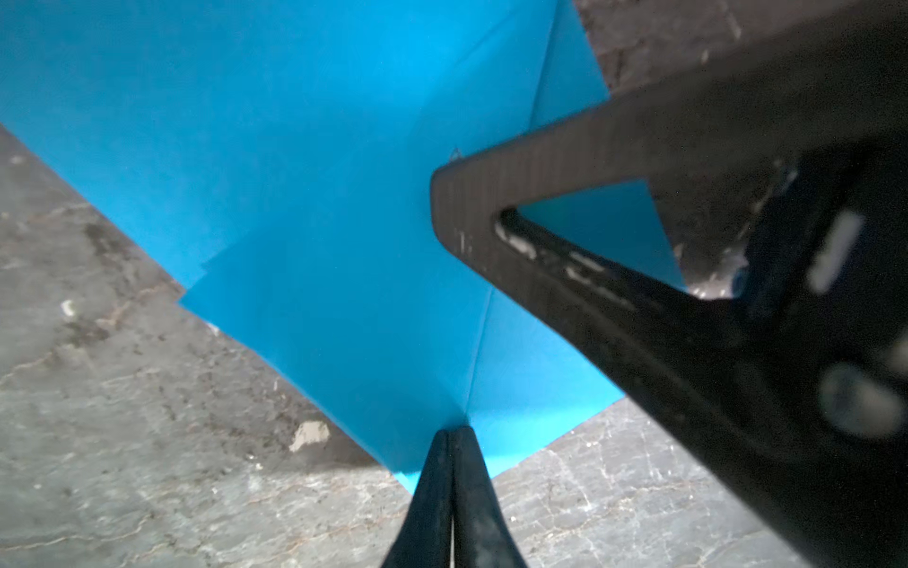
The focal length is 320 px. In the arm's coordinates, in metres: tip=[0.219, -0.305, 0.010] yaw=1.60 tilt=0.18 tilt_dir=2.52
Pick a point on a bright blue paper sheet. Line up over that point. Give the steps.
Bright blue paper sheet: at (253, 131)
Where the gripper would land: (449, 446)
Gap right in the image ≈ -0.040 m
Gap up in the image ≈ 0.082 m
Image right, in the arm's axes = (cos(yaw), sin(yaw)) = (cos(1.60), sin(1.60)) = (-0.029, 1.000)
Image up, in the arm's axes = (-sin(yaw), cos(yaw)) = (-1.000, -0.029)
Move = gap right × image right + gap up × image up = -0.040 × (-0.029, 1.000) + 0.082 × (-1.000, -0.029) = (-0.081, -0.042) m
Goal = tip + move = (0.219, -0.305) + (-0.081, -0.042) = (0.138, -0.347) m
Distance to move = √((-0.081)² + (-0.042)²) = 0.091 m
Lined up already (within 0.02 m)? 0.091 ≥ 0.02, so no
